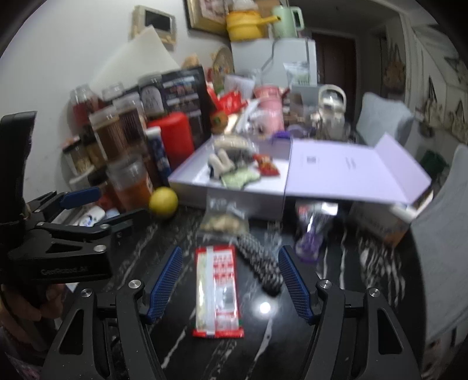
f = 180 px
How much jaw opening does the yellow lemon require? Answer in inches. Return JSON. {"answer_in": 2.2}
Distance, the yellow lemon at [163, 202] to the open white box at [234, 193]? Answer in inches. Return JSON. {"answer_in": 5.1}
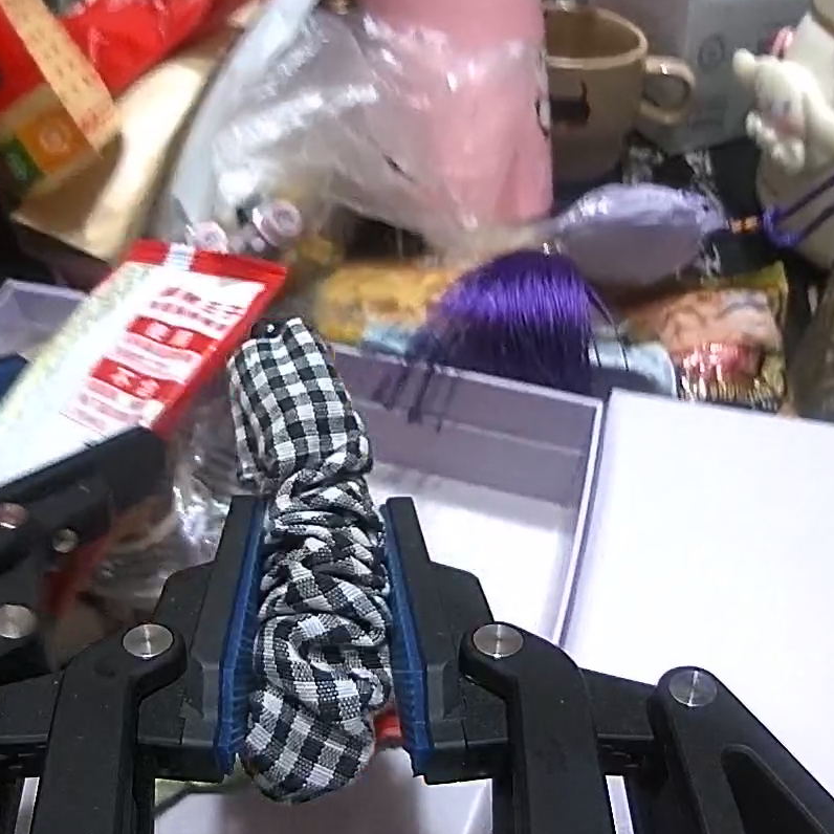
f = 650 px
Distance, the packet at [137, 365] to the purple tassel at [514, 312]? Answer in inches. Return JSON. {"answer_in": 4.0}
